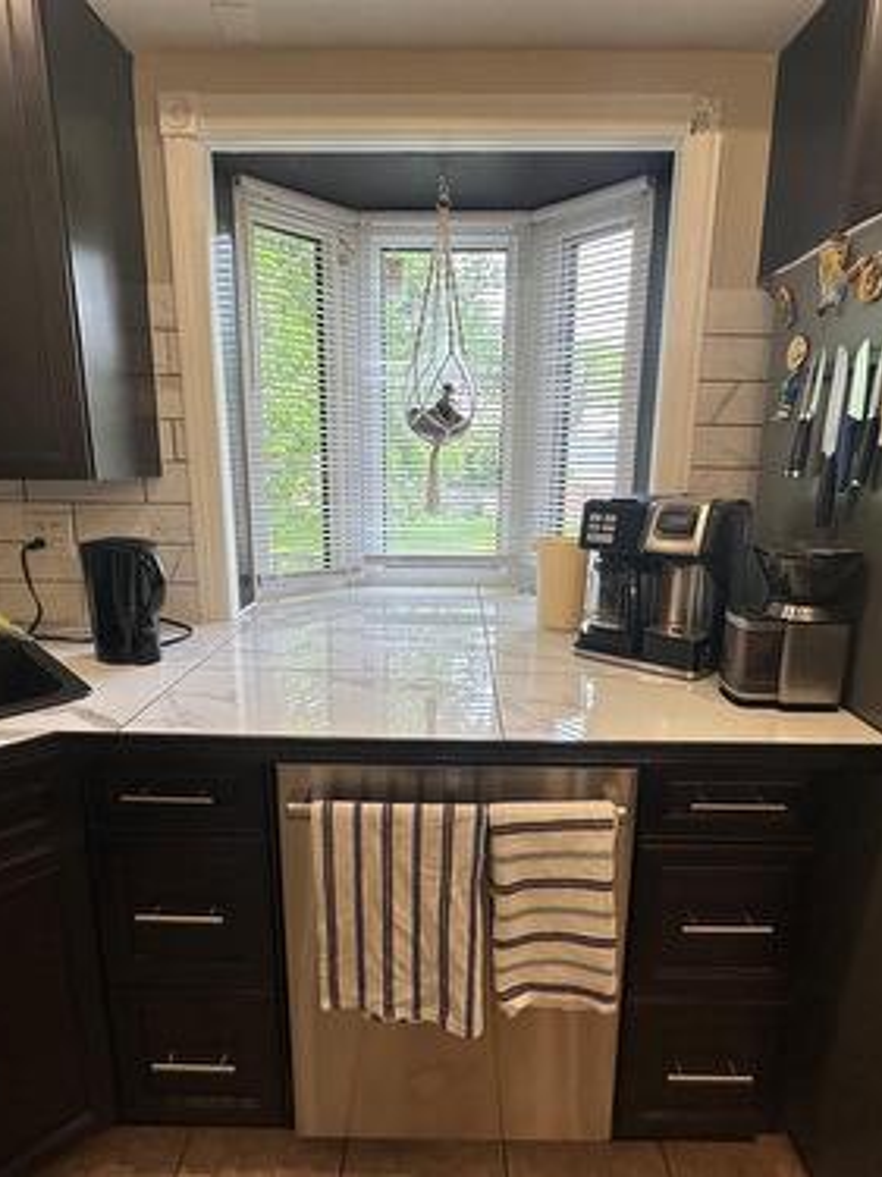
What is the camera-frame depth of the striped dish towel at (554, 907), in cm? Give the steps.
Edge pixels: (554, 801), (554, 1010)
True size parallel to the image plane ≈ 35.9 cm
Apparent size = 1010 − 801 = 209 px
Focal length ≈ 660 px
Distance from the camera = focal length × true size ÷ apparent size = 660 × 35.9 ÷ 209 = 113.4 cm
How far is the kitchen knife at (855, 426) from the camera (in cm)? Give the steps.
Edge pixels: (864, 340), (848, 493)
True size parallel to the image plane ≈ 26.3 cm
Apparent size = √((864 − 848)² + (493 − 340)²) = 154 px
Distance from the camera = focal length × true size ÷ apparent size = 660 × 26.3 ÷ 154 = 112.7 cm
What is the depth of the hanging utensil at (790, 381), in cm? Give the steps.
Edge pixels: (800, 332), (787, 419)
True size parallel to the image plane ≈ 18.5 cm
Apparent size = √((800 − 787)² + (419 − 332)²) = 88 px
Distance from the camera = focal length × true size ÷ apparent size = 660 × 18.5 ÷ 88 = 138.8 cm
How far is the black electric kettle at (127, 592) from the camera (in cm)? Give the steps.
Edge pixels: (115, 535), (136, 665)
True size parallel to the image plane ≈ 28.7 cm
Apparent size = √((136 − 115)² + (665 − 535)²) = 132 px
Distance from the camera = focal length × true size ÷ apparent size = 660 × 28.7 ÷ 132 = 143.5 cm
